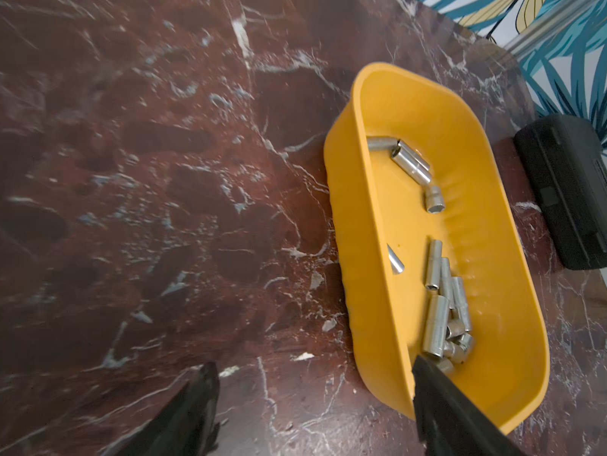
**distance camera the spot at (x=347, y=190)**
It's about 17.8 cm away.

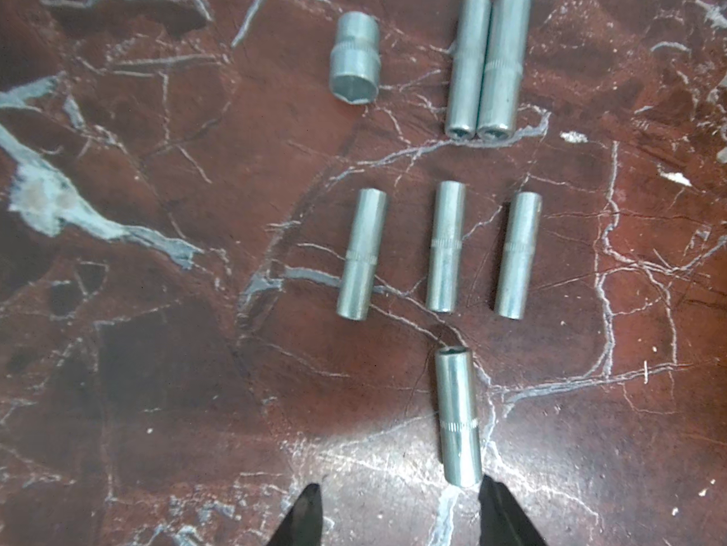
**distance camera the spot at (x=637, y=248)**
It's about 15.0 cm away.

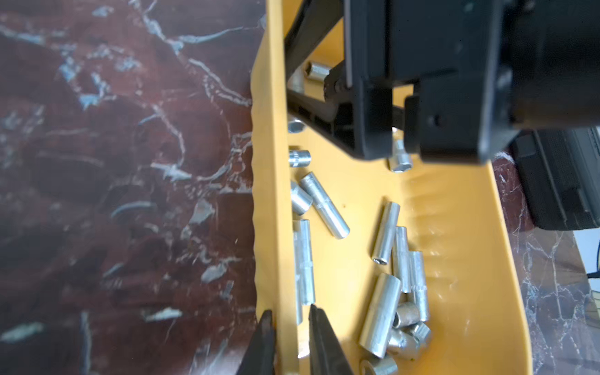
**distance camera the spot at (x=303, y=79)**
It's about 17.1 cm away.

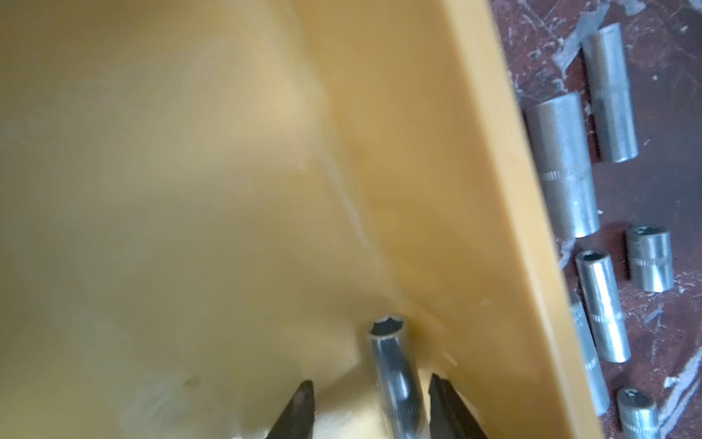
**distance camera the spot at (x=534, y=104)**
It's about 10.9 cm away.

